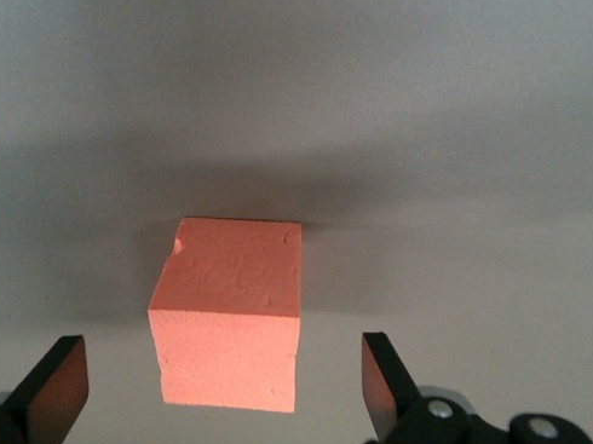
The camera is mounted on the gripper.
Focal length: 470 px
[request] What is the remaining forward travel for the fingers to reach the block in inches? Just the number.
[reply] 1.0
